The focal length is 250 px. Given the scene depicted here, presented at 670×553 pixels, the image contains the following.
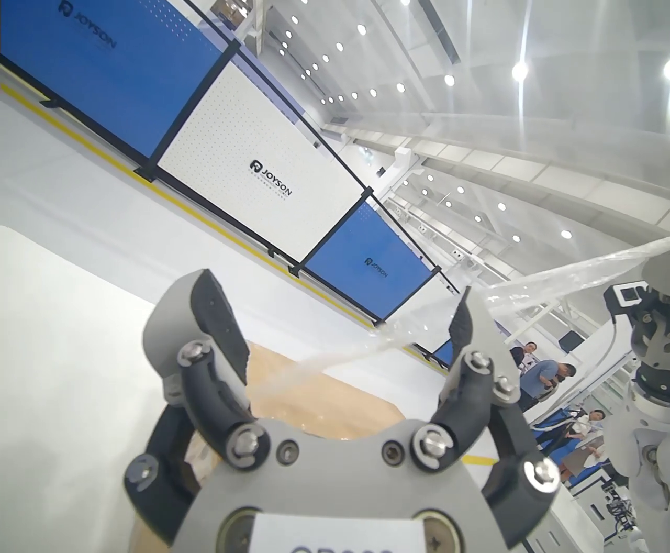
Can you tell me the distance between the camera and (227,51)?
1604mm

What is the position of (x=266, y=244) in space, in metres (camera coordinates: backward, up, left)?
(-2.459, 0.319, 0.742)

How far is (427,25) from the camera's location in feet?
15.157

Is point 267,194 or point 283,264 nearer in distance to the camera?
point 267,194

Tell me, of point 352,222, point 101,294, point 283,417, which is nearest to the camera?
point 283,417

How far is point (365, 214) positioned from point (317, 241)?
0.554m

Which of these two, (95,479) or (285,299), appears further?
(285,299)

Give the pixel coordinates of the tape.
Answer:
[398, 334]

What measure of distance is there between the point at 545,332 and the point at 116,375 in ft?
22.052

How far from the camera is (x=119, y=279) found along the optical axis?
112.9 centimetres

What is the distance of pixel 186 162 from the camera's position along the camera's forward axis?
1.901 metres

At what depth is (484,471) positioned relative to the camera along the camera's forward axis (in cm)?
248.6

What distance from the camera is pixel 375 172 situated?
288.14 inches

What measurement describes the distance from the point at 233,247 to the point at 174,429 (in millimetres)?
2246

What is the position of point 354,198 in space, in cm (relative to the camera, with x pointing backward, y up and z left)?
(-243.1, 76.2, -12.2)

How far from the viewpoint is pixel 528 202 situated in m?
5.391

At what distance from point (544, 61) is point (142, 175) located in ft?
20.226

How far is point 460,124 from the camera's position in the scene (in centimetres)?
599.7
